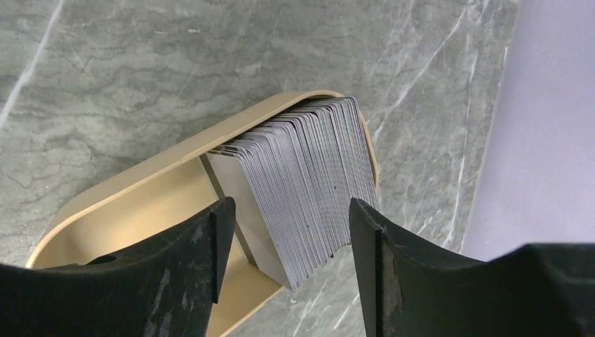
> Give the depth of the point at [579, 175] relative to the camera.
328 mm.
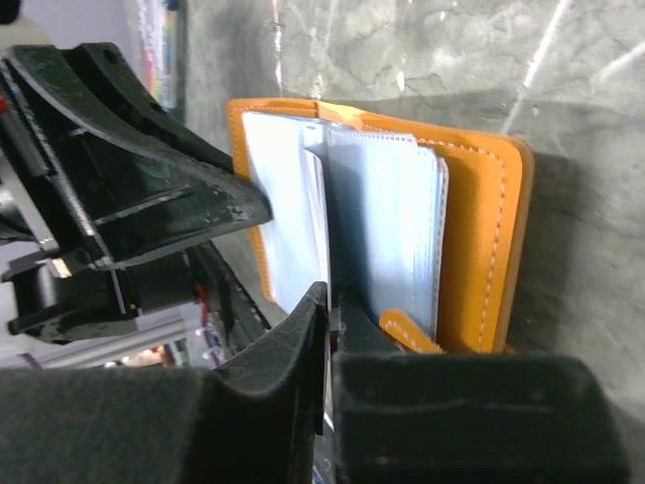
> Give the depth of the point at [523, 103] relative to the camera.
83 mm.
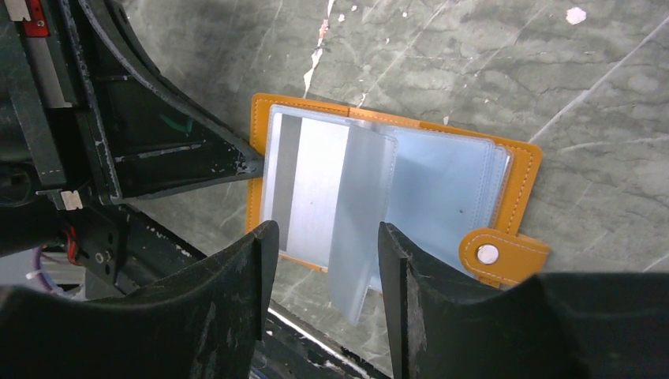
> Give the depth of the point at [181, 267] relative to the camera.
288 mm.
